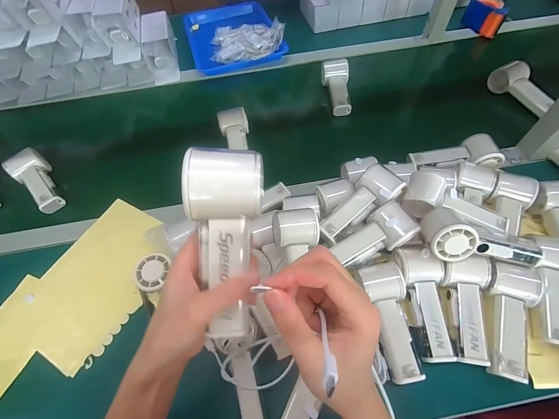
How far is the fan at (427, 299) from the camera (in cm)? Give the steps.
Opposite edges: (414, 248), (448, 362)
Real span ~ 16.7 cm
Apparent span = sqrt((448 - 414)**2 + (362 - 248)**2) = 119 px
Focal length ~ 280 px
Depth = focal length * real span / apparent span = 280 * 16.7 / 119 = 39.3 cm
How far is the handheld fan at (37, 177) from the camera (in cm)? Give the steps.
Opposite edges: (15, 154), (62, 207)
Real span ~ 14.3 cm
Apparent span = sqrt((62 - 15)**2 + (207 - 154)**2) = 71 px
Depth = focal length * real span / apparent span = 280 * 14.3 / 71 = 56.4 cm
